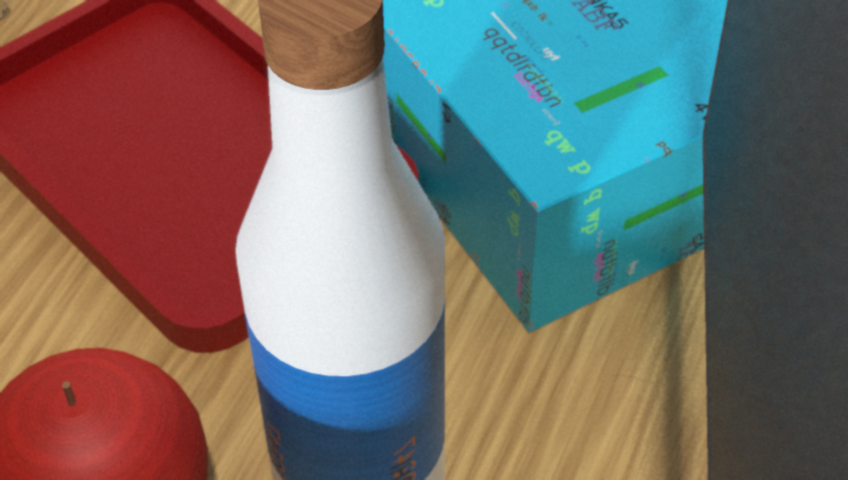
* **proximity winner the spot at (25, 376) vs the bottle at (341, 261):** The bottle at (341, 261).
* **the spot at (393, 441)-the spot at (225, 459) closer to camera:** The spot at (393, 441).
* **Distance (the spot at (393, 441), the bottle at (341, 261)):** 3.3 inches.
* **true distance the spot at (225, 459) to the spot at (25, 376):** 3.4 inches.
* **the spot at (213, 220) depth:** 24.4 inches.
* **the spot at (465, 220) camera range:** 23.5 inches.
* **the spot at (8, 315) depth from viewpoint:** 23.4 inches.
